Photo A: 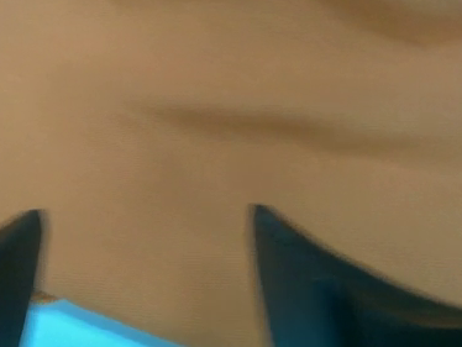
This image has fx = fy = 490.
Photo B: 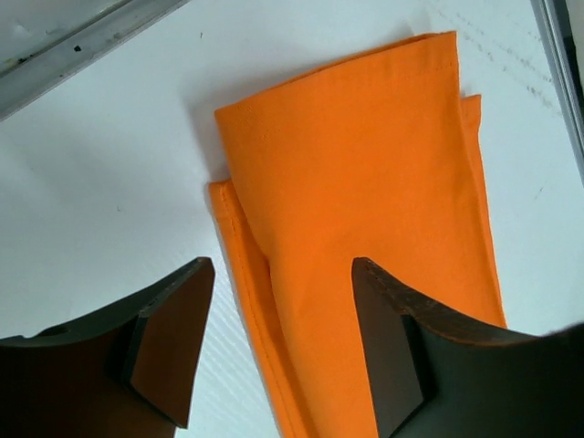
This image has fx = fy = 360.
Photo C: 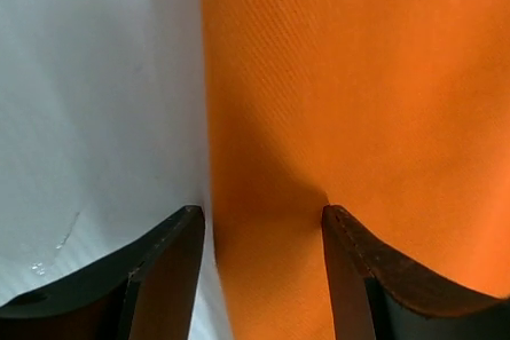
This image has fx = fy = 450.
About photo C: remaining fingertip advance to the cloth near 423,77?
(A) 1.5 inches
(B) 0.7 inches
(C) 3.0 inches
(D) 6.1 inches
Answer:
A
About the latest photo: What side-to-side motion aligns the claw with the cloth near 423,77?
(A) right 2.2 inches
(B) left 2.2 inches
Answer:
A
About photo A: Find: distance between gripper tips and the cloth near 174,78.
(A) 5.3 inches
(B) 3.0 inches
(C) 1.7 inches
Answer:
A
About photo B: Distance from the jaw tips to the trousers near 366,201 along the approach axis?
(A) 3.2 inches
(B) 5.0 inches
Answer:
A
